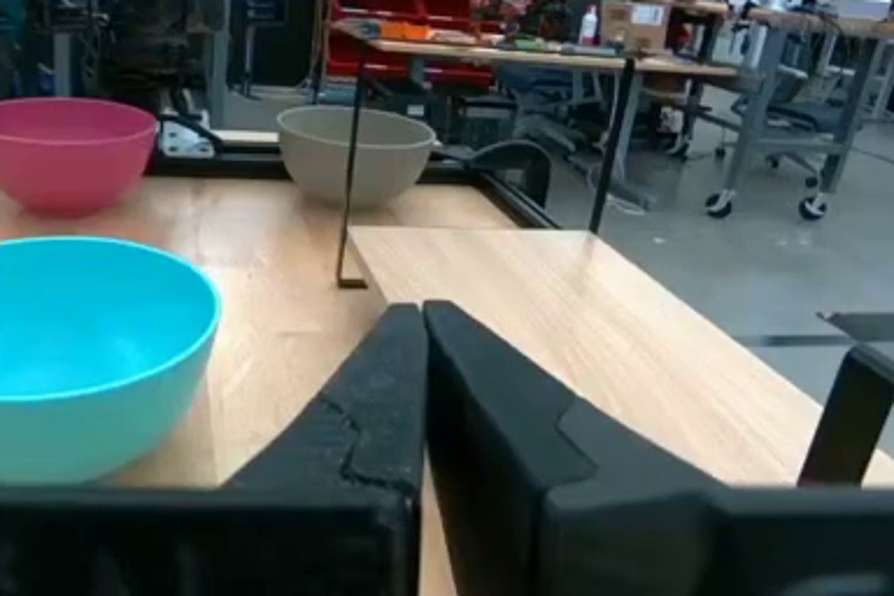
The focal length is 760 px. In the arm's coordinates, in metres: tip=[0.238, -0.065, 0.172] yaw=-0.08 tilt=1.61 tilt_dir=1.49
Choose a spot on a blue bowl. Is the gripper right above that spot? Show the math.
Blue bowl: pixel (31, 338)
Spot straight below the gripper: below the image
Gap right in the image ≈ -0.154 m
Gap up in the image ≈ 0.241 m
Image right, in the arm's axes = (cos(yaw), sin(yaw)) = (cos(-0.08), sin(-0.08)) = (0.997, -0.080)
Image up, in the arm's axes = (-sin(yaw), cos(yaw)) = (0.080, 0.997)
Move = gap right · image right + gap up · image up = -0.154 · (0.997, -0.080) + 0.241 · (0.080, 0.997) = (-0.134, 0.253) m
Goal = tip + move = (0.238, -0.065) + (-0.134, 0.253) = (0.104, 0.188) m
Distance to move = √((-0.134)² + 0.253²) = 0.286 m
Lined up (within 0.02 m)? 0.286 ≥ 0.02, so no
